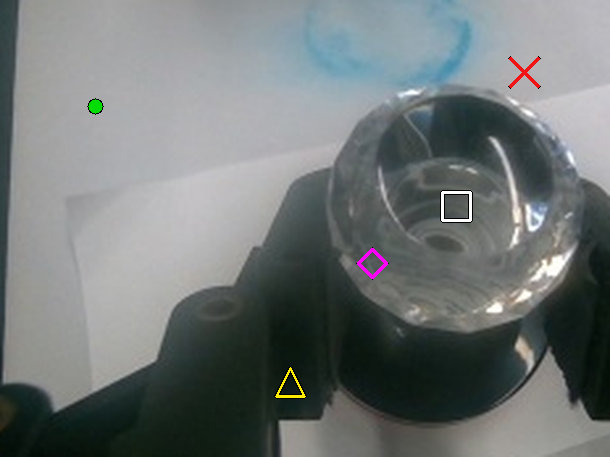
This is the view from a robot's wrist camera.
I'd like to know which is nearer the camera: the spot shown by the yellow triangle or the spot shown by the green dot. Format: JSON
{"result": "spot shown by the yellow triangle"}
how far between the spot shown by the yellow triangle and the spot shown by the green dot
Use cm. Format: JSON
{"result_cm": 11.5}
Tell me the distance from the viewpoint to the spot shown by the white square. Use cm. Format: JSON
{"result_cm": 8.0}
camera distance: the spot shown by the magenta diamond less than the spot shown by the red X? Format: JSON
{"result": true}
